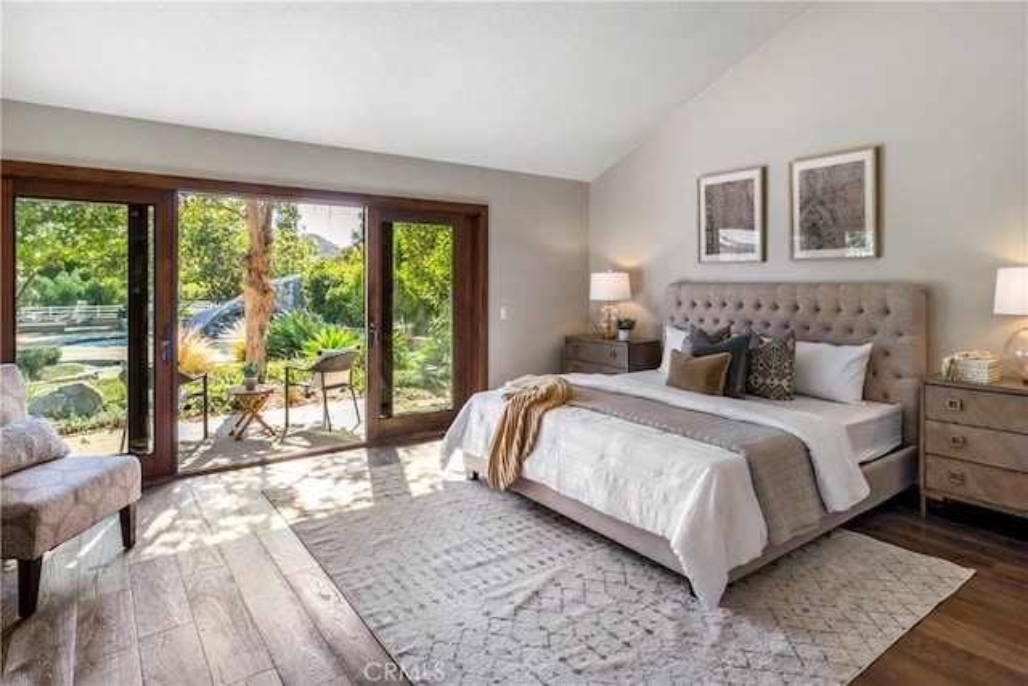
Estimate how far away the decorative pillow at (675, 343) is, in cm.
467.0
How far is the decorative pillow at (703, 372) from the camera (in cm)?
359.2
